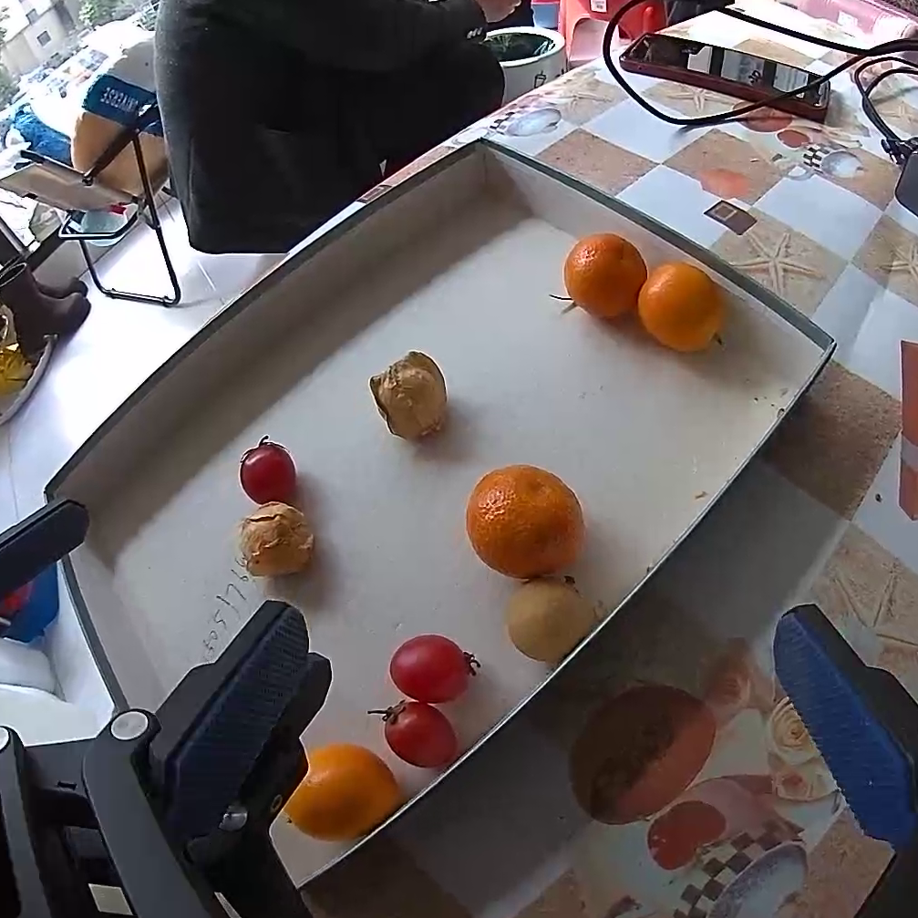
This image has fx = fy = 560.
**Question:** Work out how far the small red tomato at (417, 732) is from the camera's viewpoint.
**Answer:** 15.4 cm

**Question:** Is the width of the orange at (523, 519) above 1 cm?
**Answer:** Yep

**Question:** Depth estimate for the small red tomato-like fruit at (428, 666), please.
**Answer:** 16.1 cm

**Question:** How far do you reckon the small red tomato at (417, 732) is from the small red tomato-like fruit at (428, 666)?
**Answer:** 2.2 cm

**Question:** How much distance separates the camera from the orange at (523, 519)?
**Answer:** 16.9 cm

